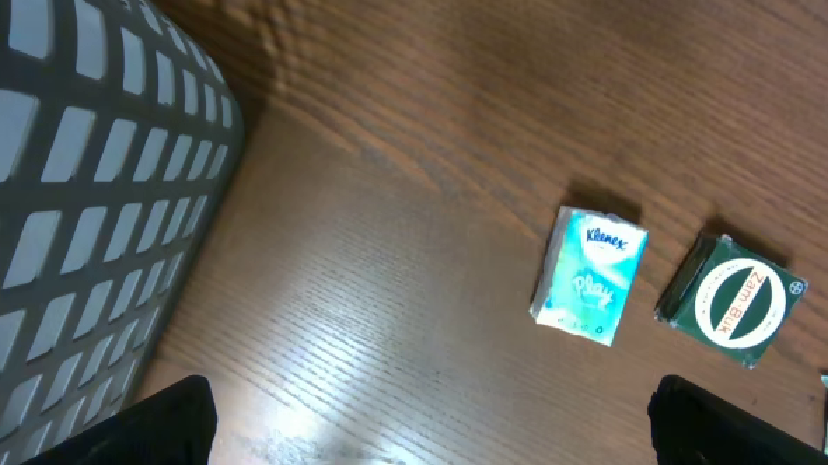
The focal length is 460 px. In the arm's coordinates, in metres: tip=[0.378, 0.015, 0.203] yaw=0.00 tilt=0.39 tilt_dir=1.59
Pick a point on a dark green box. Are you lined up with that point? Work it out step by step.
Dark green box: pixel (730, 296)
Spot straight below the gripper: (429, 269)
Gap right in the picture ≈ 0.185 m
Gap up in the picture ≈ -0.009 m
Picture right, in the arm's axes = (cos(yaw), sin(yaw)) = (cos(0.00), sin(0.00)) = (1.000, 0.000)
Picture up, in the arm's axes = (-sin(yaw), cos(yaw)) = (0.000, 1.000)
Move = gap right × picture right + gap up × picture up = 0.185 × (1.000, 0.000) + (-0.009) × (0.000, 1.000) = (0.185, -0.009) m
Target = tip + move = (0.378, 0.015) + (0.185, -0.009) = (0.563, 0.006) m
Length of the move = √(0.185² + (-0.009)²) = 0.185 m
Lined up (within 0.02 m)? 0.185 ≥ 0.02, so no
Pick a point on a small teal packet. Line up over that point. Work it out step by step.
Small teal packet: pixel (597, 243)
Spot straight below the gripper: (429, 269)
Gap right in the picture ≈ 0.101 m
Gap up in the picture ≈ 0.022 m
Picture right, in the arm's axes = (cos(yaw), sin(yaw)) = (cos(0.00), sin(0.00)) = (1.000, 0.000)
Picture up, in the arm's axes = (-sin(yaw), cos(yaw)) = (0.000, 1.000)
Move = gap right × picture right + gap up × picture up = 0.101 × (1.000, 0.000) + 0.022 × (0.000, 1.000) = (0.101, 0.022) m
Target = tip + move = (0.378, 0.015) + (0.101, 0.022) = (0.479, 0.037) m
Length of the move = √(0.101² + 0.022²) = 0.103 m
Lined up before moving (within 0.02 m)? 0.103 ≥ 0.02, so no
